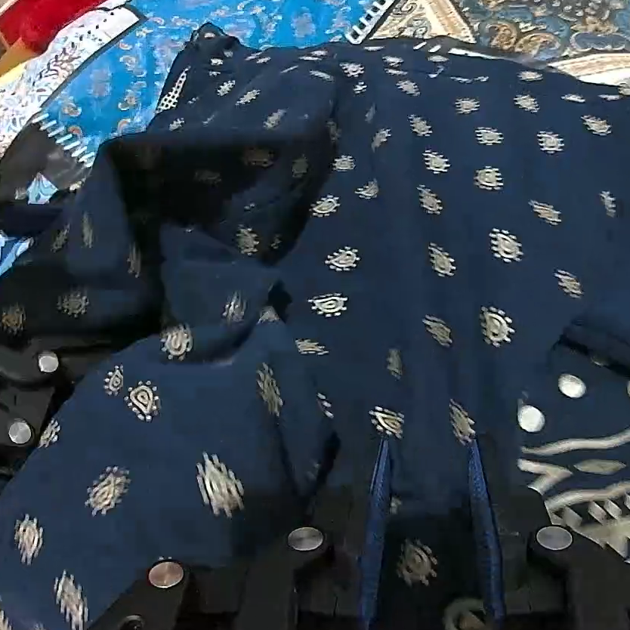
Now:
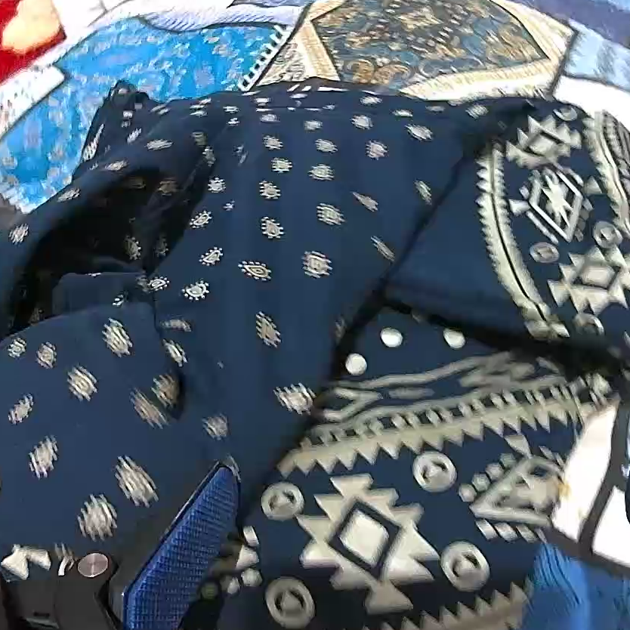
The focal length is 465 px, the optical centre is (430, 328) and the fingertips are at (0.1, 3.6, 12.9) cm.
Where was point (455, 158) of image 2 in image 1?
out of view
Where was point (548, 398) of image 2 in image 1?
out of view
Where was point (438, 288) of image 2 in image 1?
[628, 334]
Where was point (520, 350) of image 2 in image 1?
out of view
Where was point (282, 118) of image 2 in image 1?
[424, 90]
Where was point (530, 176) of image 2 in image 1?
out of view
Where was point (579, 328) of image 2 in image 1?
out of view
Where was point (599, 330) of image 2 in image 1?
out of view
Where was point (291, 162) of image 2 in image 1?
[448, 158]
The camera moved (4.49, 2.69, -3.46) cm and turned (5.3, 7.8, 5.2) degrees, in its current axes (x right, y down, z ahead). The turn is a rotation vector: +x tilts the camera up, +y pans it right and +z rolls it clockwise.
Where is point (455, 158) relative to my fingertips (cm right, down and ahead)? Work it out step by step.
In image 1: out of view, so can't triangulate
Depth ~ 23.0 cm
Right of the camera ~ 1.3 cm
Down from the camera ~ -8.8 cm
Offset = (right, down, depth) - fingertips = (1.3, -8.8, 23.0) - (0.1, 3.6, 12.9) = (1.2, -12.4, 10.1) cm
If I closed now, would that point be between the fingertips? no
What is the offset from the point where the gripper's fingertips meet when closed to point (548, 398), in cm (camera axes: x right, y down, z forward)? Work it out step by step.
In image 1: out of view, so can't triangulate
Depth ~ 16.8 cm
Right of the camera ~ 4.4 cm
Down from the camera ~ 2.6 cm
Offset = (right, down, depth) - fingertips = (4.4, 2.6, 16.8) - (0.1, 3.6, 12.9) = (4.3, -1.0, 3.9) cm
If I closed now, would that point be between the fingertips? no
